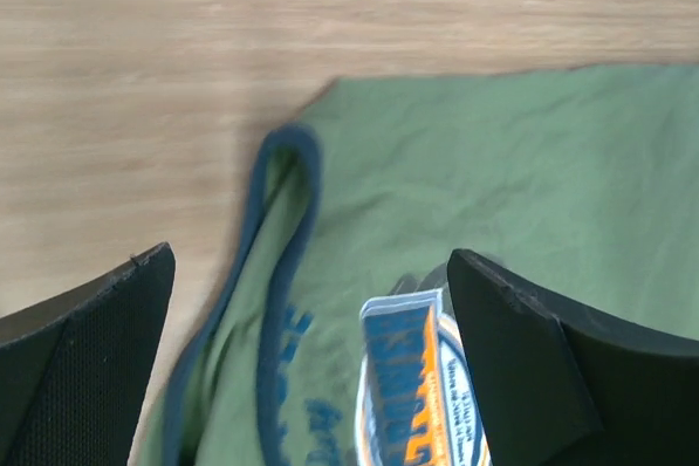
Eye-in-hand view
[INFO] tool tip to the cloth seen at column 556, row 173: 24.5 cm
